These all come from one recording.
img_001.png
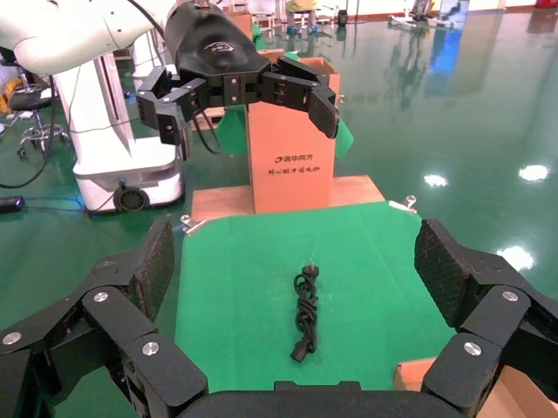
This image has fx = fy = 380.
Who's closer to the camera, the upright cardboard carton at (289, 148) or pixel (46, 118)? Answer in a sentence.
The upright cardboard carton at (289, 148) is closer to the camera.
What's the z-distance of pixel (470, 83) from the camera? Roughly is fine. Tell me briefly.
Maybe 3.2 m.
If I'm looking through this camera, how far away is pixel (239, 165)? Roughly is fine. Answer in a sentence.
The camera is 2.4 m from pixel (239, 165).
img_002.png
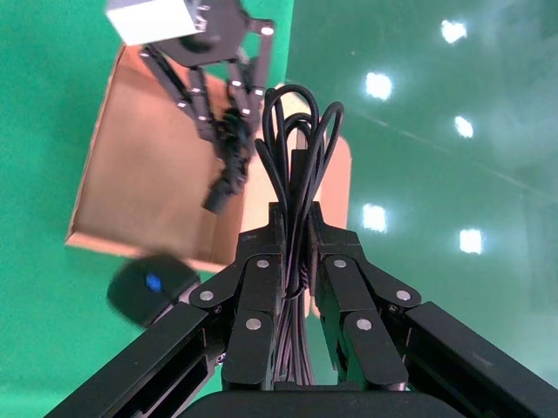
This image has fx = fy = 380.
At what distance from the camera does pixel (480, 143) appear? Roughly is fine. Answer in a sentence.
It's roughly 0.9 m from the lens.
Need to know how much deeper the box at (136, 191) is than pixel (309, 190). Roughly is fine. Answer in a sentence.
It's 0.3 m deeper.
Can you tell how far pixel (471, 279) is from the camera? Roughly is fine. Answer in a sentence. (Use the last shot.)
I'd say 0.8 m.
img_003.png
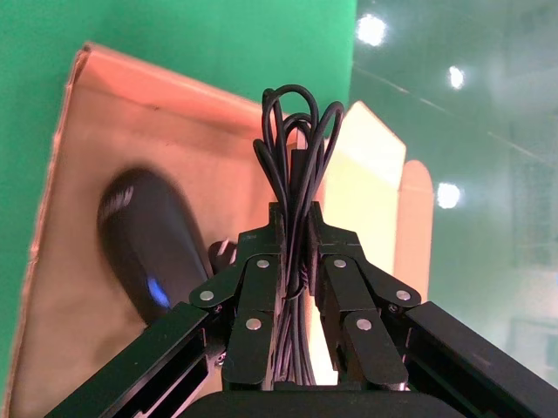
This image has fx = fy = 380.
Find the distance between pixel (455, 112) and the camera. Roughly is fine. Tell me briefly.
About 0.5 m from the camera.
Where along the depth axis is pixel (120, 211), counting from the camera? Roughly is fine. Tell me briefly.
About 0.2 m.
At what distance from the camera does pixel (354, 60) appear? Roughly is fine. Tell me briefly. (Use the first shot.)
Roughly 3.9 m from the viewpoint.
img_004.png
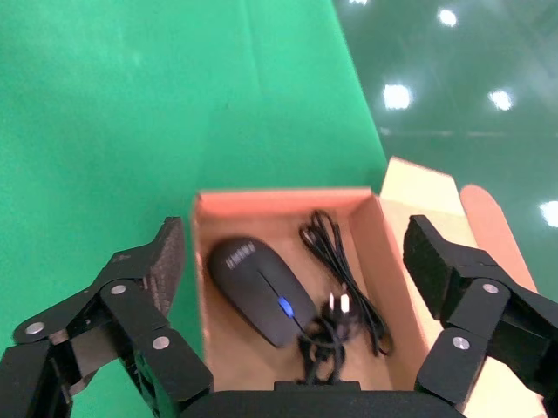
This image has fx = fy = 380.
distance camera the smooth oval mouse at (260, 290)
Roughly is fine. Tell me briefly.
0.3 m, roughly.
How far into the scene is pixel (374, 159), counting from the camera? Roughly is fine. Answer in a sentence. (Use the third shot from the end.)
I'd say 0.7 m.
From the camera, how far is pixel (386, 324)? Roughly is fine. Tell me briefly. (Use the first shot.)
0.7 m or so.
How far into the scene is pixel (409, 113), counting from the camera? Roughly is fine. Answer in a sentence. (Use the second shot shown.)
The camera is 0.8 m from pixel (409, 113).
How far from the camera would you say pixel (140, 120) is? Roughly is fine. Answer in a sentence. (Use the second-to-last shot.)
Pixel (140, 120) sits about 0.3 m away.
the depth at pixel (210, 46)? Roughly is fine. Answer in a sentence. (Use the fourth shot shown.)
It's about 0.5 m away.
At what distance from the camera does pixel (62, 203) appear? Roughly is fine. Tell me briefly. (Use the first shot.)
Close to 2.2 m.
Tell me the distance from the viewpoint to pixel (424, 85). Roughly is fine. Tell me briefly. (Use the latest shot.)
Depth: 0.6 m.
